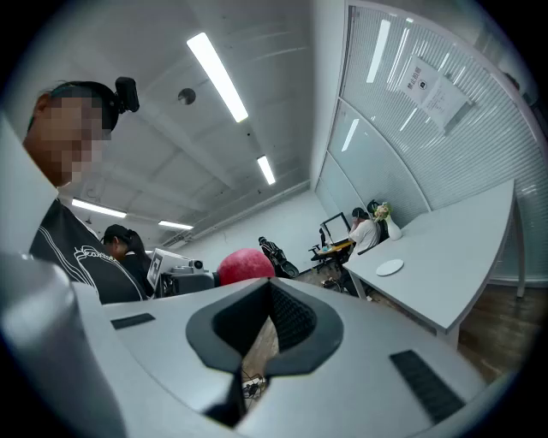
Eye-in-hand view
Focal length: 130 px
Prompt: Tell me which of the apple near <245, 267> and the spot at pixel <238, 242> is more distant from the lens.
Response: The spot at pixel <238, 242>.

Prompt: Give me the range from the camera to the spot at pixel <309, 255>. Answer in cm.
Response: 399.5 centimeters.

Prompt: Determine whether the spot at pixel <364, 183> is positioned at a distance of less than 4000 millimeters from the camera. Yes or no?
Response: Yes.

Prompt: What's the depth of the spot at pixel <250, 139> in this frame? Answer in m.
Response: 2.940 meters.

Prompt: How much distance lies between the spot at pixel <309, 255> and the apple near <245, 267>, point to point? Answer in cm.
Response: 421.7 centimeters.

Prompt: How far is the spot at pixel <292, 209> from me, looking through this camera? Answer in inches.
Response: 178.7 inches.

